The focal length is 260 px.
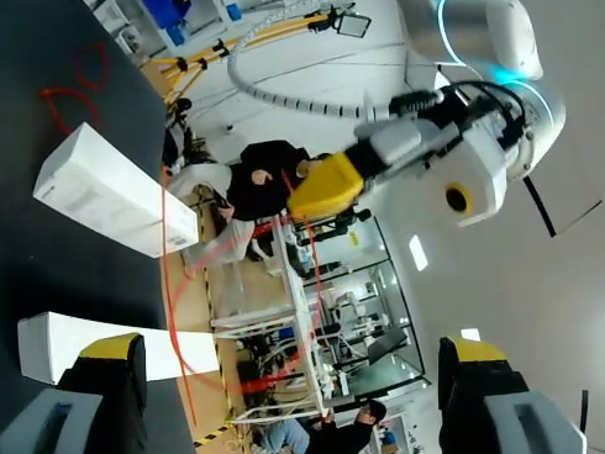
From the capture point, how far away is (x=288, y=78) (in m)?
2.375

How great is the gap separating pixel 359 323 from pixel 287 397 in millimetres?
1346

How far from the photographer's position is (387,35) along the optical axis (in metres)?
2.094

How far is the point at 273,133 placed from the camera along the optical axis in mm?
3048

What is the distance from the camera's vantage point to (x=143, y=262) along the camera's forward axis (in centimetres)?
41.0

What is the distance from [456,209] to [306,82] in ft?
9.060

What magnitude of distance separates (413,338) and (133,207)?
6.054 meters

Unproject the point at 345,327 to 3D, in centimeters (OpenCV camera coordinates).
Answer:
(49.4, 115.0, 280.6)

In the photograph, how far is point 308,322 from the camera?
1906mm

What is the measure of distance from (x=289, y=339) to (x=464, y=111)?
3097 mm

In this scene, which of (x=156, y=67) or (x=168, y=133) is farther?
(x=168, y=133)

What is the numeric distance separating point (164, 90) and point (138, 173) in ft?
4.521

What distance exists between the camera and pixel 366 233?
5800 millimetres

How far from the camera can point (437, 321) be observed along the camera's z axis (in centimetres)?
401.0

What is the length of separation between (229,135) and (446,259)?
3.332m

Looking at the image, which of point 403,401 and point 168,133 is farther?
point 403,401

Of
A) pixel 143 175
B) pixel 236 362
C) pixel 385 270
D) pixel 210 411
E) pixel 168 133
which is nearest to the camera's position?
pixel 143 175

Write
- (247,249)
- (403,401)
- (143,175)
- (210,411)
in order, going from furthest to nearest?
(403,401)
(247,249)
(210,411)
(143,175)

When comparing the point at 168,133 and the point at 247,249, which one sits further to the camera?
the point at 247,249

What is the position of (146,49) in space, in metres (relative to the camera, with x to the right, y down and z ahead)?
(-1.279, -1.481, 1.497)

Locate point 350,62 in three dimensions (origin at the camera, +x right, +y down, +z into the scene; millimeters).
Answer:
(524, -1764, 2362)

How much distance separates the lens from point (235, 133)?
9.391 ft

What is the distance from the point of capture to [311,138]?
3316 millimetres
